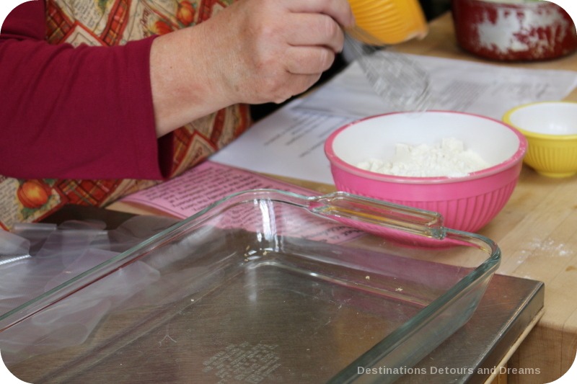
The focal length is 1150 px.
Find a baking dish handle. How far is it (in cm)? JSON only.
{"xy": [378, 215], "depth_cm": 90.3}
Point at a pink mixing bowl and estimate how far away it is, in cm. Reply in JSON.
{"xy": [428, 190], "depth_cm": 93.8}
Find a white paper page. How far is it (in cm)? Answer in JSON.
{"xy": [285, 145], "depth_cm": 120.5}
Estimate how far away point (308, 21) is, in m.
0.960
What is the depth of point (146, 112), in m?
1.024
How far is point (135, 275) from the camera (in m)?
0.915
